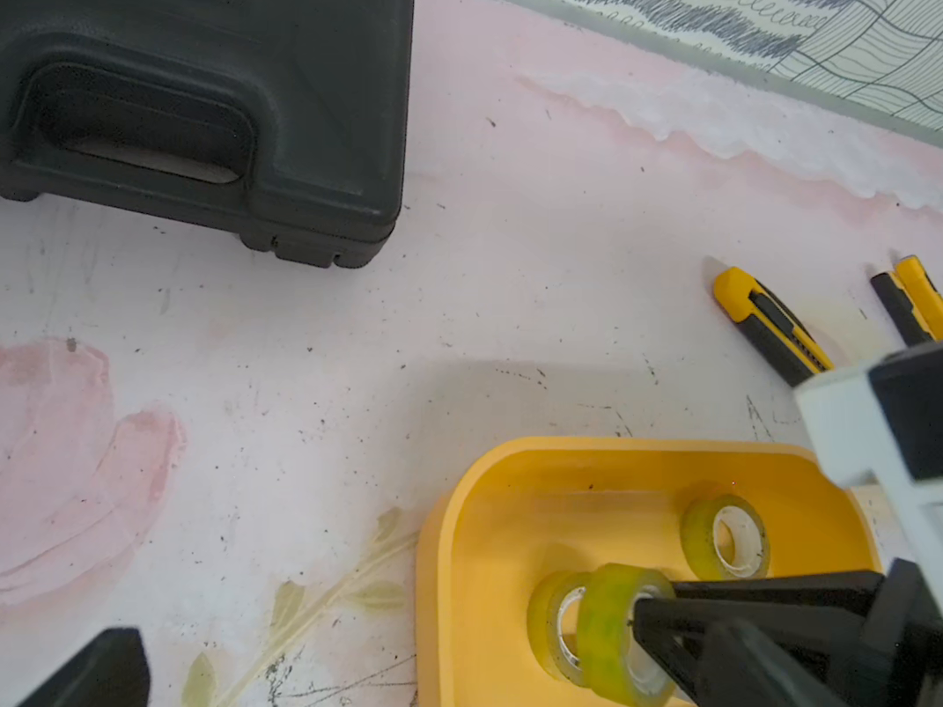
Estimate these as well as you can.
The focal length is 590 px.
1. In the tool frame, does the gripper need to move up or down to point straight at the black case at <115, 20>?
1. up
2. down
1
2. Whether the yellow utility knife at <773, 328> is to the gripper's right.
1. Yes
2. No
1
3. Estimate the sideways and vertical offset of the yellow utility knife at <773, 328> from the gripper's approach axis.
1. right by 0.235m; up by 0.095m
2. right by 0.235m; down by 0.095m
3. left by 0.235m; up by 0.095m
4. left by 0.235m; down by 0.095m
2
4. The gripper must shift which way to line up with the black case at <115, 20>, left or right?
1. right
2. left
2
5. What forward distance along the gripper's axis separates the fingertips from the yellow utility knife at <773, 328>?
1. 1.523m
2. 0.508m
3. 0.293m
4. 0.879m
3
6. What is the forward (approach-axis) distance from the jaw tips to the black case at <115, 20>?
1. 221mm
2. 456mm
1
